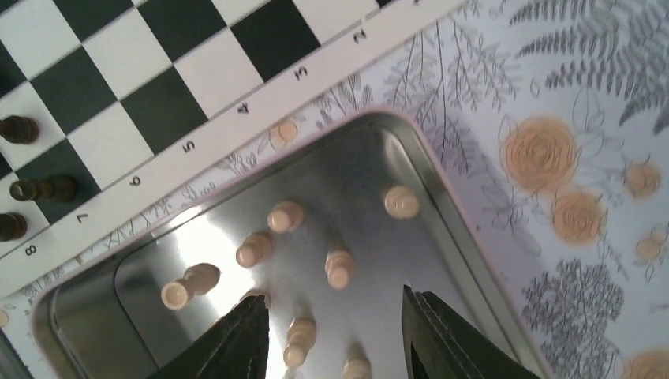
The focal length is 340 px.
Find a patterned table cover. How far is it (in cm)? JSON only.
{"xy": [528, 82], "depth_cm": 18.2}
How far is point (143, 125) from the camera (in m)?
0.188
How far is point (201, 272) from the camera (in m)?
0.179
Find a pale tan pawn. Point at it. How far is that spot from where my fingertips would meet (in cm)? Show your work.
Where the fingertips would meet: at (342, 313), depth ~ 9.5 cm
Pale tan pawn: at (191, 286), depth ~ 16.3 cm
Forward = object depth - fingertip depth = 16.3 - 9.5 = 6.8 cm
Right of the fingertips ~ -7.2 cm
Down from the fingertips ~ 1.1 cm
Straight-line distance = sqrt(forward**2 + right**2 + down**2) = sqrt(6.8**2 + (-7.2)**2 + 1.1**2) = 10.0 cm
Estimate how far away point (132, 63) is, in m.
0.186
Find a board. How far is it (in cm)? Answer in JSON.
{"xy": [149, 82], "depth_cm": 18.7}
